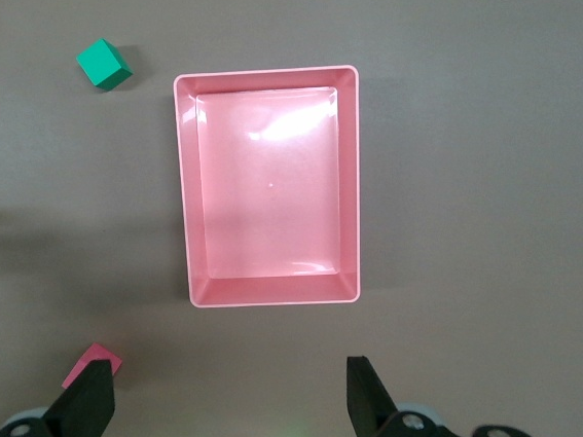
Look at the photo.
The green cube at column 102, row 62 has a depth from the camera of 56.6 cm.
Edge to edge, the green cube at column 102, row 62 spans 5.5 cm.
